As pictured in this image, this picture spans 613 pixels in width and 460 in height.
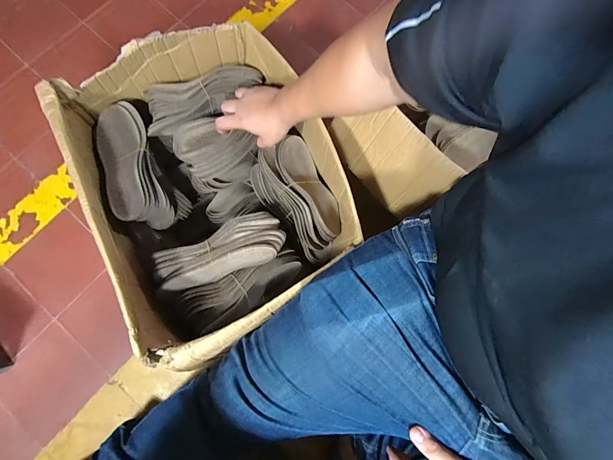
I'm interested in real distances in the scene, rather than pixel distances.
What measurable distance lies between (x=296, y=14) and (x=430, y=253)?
0.920m

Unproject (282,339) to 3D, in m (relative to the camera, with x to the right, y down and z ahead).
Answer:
(-0.035, 0.161, 0.466)

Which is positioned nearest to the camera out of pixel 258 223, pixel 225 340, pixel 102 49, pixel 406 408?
pixel 406 408

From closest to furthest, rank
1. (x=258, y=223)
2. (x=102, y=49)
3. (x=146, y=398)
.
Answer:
(x=258, y=223), (x=146, y=398), (x=102, y=49)

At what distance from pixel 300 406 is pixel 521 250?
370 mm

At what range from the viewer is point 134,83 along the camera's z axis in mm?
651

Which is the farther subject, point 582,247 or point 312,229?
point 312,229

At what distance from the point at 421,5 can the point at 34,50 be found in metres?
1.153

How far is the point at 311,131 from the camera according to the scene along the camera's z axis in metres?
0.691

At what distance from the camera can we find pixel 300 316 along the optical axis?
0.458 m

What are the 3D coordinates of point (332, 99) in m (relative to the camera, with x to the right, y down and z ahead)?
(0.036, -0.179, 0.436)

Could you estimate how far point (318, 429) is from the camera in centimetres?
46.6

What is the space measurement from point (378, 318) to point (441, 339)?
0.076 metres

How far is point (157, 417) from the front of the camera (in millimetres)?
590

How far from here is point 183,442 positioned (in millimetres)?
575

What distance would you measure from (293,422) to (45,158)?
0.932 meters

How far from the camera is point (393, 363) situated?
15.75 inches

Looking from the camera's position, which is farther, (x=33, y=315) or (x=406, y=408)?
(x=33, y=315)

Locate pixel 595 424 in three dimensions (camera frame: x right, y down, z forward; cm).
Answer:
(18.1, 12.2, 19.8)

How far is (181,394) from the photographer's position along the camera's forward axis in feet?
1.943

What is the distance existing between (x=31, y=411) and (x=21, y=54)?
0.958 meters

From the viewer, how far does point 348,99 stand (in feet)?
1.363

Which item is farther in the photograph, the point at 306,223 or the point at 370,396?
the point at 306,223
